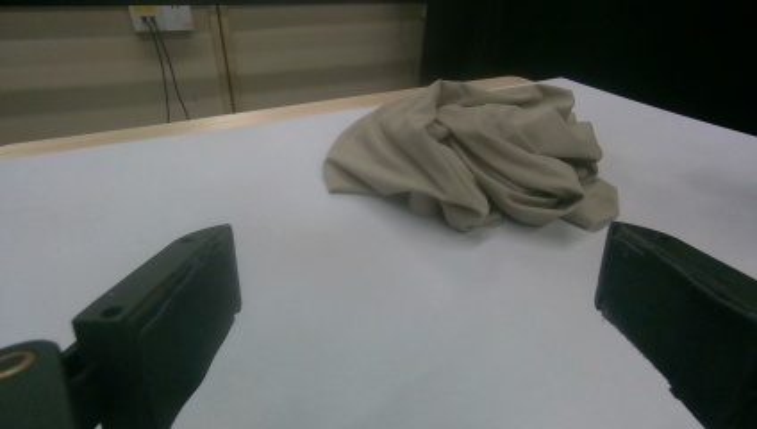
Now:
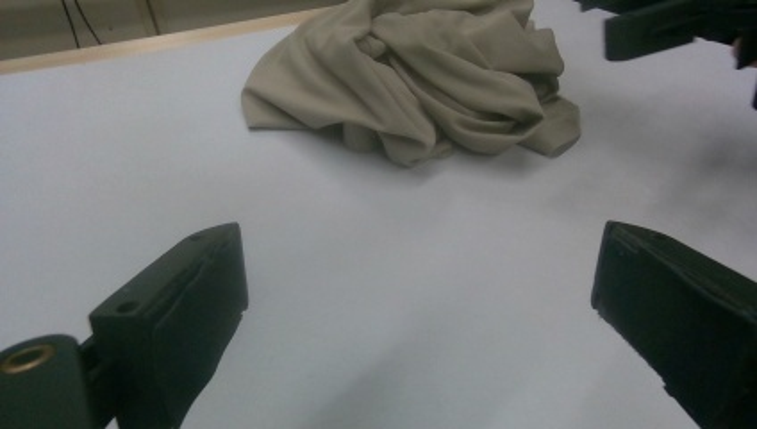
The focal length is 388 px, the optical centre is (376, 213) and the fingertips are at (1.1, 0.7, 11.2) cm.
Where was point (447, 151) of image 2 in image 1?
[497, 220]
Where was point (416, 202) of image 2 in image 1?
[471, 262]
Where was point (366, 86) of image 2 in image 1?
[433, 163]
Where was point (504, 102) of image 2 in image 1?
[548, 182]
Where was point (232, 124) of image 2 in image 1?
[314, 187]
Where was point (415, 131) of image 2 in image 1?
[472, 202]
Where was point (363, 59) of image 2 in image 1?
[431, 141]
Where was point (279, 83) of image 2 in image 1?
[356, 156]
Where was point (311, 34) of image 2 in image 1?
[385, 119]
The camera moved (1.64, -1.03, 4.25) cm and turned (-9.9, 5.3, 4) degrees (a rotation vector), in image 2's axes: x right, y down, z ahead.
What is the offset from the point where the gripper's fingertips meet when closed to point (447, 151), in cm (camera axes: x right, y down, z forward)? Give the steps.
Same point in image 1: (497, 220)
Lens distortion: small
Corrected for the turn = (497, 220) rotated by (9.9, -5.3, -4) degrees = (458, 146)
Parallax in x = 458 - 447 = 11 px
Pixels from centre = 458 - 376 = 82 px
Depth = (focal length · move right - pixels from centre · move ahead) / parallax = (388 · 1.64 - 82 · 4.25) / 11 = (636.32 - 348.5) / 11 = 287.82 / 11 = 26.2 cm
Right of the camera = (x - centre x) · depth / focal length = (447 - 376) · 26.2 / 388 = 4.8 cm
Down from the camera = (y - centre y) · depth / focal length = (151 - 213) · 26.2 / 388 = -4.2 cm
From the fingertips = (right, down, depth) - fingertips = (4.8, -4.2, 26.2) - (1.1, 0.7, 11.2) = (3.7, -4.9, 15.0) cm
Would closing now pinch that exact spot? no
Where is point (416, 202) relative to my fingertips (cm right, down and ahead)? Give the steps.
Same point in image 1: (471, 262)
Lens distortion: small
Corrected for the turn = (471, 262) rotated by (9.9, -5.3, -4) degrees = (434, 189)
Parallax in x = 434 - 416 = 18 px
Pixels from centre = 434 - 376 = 58 px
Depth = (focal length · move right - pixels from centre · move ahead) / parallax = (388 · 1.64 - 58 · 4.25) / 18 = (636.32 - 246.5) / 18 = 389.82 / 18 = 21.7 cm
Right of the camera = (x - centre x) · depth / focal length = (416 - 376) · 21.7 / 388 = 2.2 cm
Down from the camera = (y - centre y) · depth / focal length = (202 - 213) · 21.7 / 388 = -0.6 cm
From the fingertips = (right, down, depth) - fingertips = (2.2, -0.6, 21.7) - (1.1, 0.7, 11.2) = (1.1, -1.3, 10.5) cm
Would closing now pinch that exact spot? no
